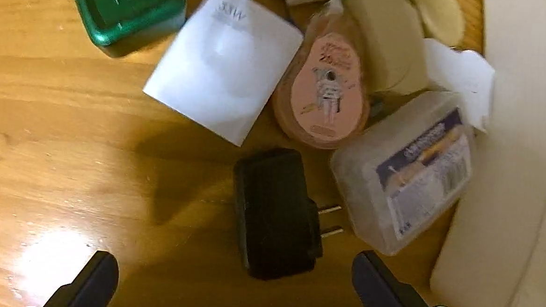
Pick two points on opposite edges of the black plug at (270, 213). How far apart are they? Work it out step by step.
Actual size ≈ 3.8 cm
Endpoints: (236, 220), (317, 206)
Size in pixels = √((317 − 236)² + (220 − 206)²) = 82 px
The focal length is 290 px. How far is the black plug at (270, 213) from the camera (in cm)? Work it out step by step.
Depth = focal length × actual size / size in pixels = 290 × 3.8 / 82 = 13.4 cm
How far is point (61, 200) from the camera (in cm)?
12.8
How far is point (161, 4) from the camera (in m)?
0.08
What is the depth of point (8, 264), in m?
0.13
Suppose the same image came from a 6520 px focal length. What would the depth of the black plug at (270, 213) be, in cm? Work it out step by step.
Depth = focal length × actual size / size in pixels = 6520 × 3.8 / 82 = 302.1 cm
